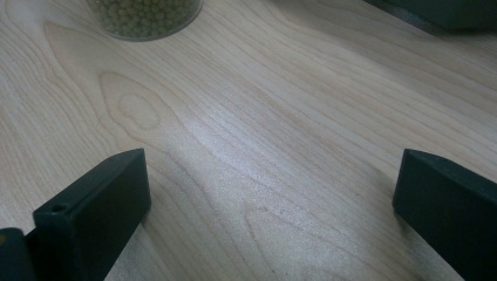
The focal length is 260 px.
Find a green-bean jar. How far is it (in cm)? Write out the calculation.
Position in the image: (134, 20)
Opposite edges: (99, 20), (191, 20)
Size in pixels = 191 − 99 = 92 px
Physical size ≈ 4.0 cm
Distance = focal length × physical size / size in pixels = 260 × 4.0 / 92 = 11.3 cm
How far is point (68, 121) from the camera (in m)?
0.097
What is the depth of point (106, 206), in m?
0.056
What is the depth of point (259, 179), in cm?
8.6
